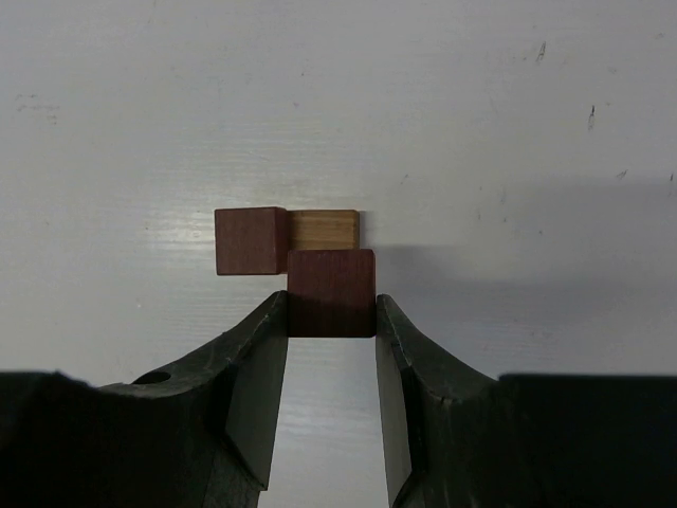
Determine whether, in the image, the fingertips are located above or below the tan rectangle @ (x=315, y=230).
In the image, the fingertips are below the tan rectangle @ (x=315, y=230).
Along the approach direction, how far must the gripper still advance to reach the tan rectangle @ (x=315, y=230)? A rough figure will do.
5 centimeters.
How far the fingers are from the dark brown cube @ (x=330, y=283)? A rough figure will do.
1 centimeter.
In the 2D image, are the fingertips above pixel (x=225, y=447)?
Yes.
